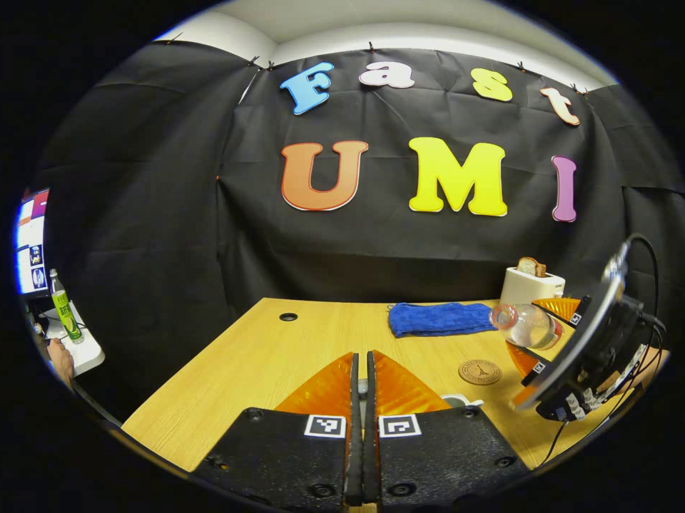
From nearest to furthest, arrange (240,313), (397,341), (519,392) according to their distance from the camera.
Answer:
(519,392)
(397,341)
(240,313)

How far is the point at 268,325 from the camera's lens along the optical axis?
0.549m

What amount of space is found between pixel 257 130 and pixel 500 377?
1123 millimetres

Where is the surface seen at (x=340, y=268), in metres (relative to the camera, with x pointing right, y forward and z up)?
(-0.006, 0.723, -0.045)

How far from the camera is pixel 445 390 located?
0.955ft

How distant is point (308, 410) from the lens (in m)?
0.075

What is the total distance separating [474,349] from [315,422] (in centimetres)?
48.7

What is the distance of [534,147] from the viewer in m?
0.526

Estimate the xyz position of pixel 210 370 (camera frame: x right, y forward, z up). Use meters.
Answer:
(-0.254, 0.321, -0.236)

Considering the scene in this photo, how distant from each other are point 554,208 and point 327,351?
0.900 metres

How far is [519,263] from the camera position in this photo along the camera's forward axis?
557 millimetres

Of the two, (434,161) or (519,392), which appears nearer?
(519,392)

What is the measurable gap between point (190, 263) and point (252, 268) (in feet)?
0.771

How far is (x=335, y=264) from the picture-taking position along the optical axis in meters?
0.722

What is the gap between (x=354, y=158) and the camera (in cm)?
69.9

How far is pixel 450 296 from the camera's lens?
0.681 m

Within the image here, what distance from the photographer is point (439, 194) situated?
64.8 cm

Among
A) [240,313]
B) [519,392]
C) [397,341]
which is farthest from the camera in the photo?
[240,313]

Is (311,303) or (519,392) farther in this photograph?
(311,303)

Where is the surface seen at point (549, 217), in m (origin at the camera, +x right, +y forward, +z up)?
(0.731, 0.549, 0.166)

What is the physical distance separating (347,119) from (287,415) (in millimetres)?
900

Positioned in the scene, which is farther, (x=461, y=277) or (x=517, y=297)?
(x=461, y=277)

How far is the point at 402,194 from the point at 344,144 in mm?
286
